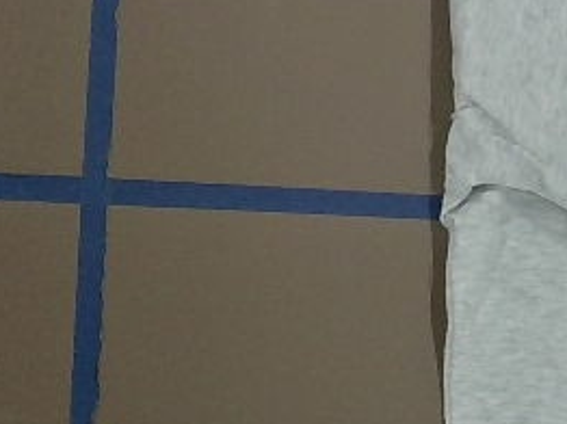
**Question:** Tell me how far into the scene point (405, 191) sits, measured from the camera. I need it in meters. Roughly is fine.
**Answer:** 0.39

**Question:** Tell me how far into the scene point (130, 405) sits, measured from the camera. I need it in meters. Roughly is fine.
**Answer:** 0.36

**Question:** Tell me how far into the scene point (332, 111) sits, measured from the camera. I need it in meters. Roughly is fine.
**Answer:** 0.39

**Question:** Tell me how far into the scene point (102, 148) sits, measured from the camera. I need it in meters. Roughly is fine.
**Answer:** 0.37

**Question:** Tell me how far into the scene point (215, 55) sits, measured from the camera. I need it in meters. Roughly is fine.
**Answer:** 0.39

